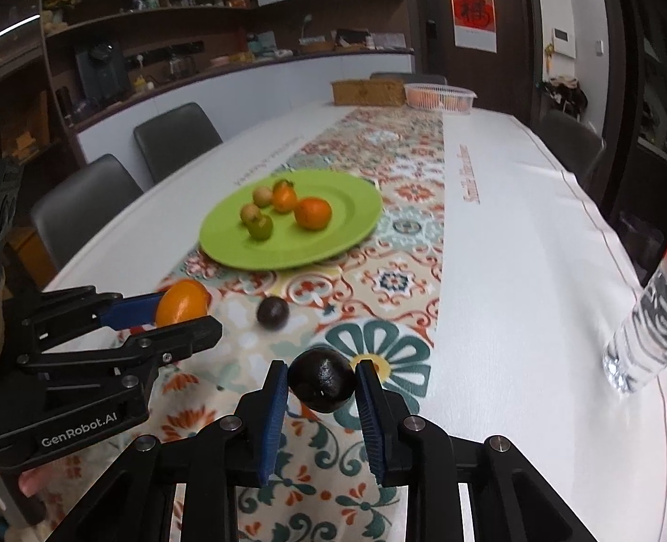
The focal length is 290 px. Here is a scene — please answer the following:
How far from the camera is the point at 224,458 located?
0.199ft

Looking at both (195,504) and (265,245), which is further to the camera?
(265,245)

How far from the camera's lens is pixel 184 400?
0.592 ft

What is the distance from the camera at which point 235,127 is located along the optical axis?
4.510ft

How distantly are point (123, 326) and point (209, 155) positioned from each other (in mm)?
634

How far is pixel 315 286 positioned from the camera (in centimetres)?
25.8

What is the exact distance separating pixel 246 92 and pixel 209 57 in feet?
1.923

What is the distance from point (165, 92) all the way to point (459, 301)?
132.3 centimetres

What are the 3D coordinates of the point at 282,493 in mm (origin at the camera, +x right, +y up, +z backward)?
(-29, -128, -131)

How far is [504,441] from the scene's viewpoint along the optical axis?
63 mm

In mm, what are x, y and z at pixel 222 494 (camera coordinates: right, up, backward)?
(-24, -49, -47)

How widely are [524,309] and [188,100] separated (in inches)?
55.68

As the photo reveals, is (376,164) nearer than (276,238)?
No

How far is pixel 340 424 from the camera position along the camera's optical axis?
16.4 centimetres

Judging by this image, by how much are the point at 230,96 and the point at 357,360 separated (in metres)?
1.574

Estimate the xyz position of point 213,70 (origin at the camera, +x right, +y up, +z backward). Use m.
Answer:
(-0.639, 1.117, -1.225)

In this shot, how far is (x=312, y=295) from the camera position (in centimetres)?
25.0

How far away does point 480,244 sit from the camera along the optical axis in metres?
0.285

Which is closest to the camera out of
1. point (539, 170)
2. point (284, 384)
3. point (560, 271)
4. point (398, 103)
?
point (284, 384)

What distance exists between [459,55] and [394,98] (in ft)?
4.827

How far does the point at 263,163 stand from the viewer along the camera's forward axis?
0.524 m

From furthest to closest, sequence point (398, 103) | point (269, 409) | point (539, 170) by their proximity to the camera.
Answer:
point (398, 103), point (539, 170), point (269, 409)

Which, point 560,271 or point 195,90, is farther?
point 195,90
